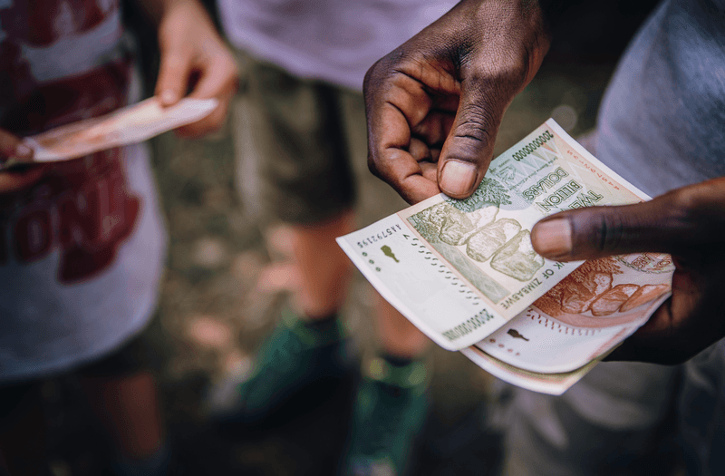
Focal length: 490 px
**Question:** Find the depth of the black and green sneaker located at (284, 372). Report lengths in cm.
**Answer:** It's 80.2 cm away.

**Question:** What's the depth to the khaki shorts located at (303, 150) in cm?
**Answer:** Approximately 71.7 cm.

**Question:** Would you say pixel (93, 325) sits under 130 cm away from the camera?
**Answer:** Yes

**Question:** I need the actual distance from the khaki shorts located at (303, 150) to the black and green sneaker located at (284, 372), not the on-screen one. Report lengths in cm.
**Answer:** That's roughly 36.3 cm.

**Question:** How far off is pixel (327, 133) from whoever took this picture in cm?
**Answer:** Maybe 71.7 cm.

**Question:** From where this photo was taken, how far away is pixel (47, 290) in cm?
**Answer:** 50.8 cm from the camera.

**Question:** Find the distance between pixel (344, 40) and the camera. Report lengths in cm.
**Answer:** That's 59.8 cm.

